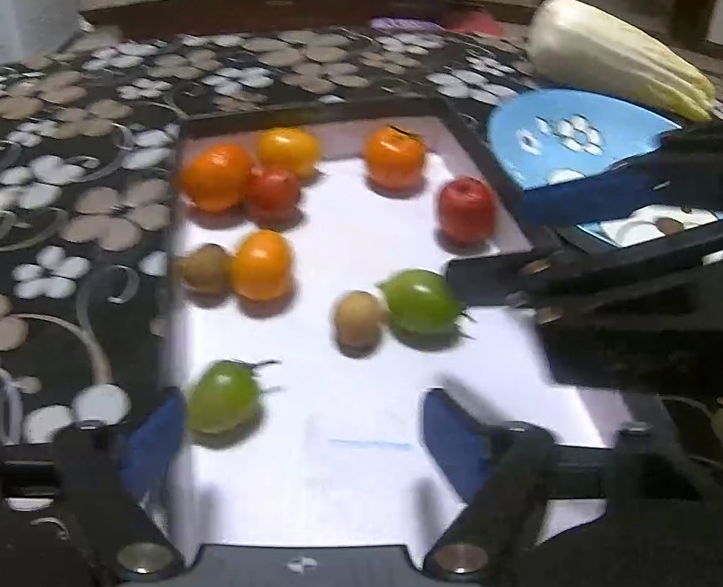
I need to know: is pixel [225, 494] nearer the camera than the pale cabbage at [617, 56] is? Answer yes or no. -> Yes.
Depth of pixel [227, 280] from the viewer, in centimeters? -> 24.7 centimeters.
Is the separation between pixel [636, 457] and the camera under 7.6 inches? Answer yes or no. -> Yes.
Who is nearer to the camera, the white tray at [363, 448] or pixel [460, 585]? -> Pixel [460, 585].
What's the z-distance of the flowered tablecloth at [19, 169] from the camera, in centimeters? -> 33.8 centimeters.
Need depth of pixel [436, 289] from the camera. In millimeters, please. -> 232 millimeters.
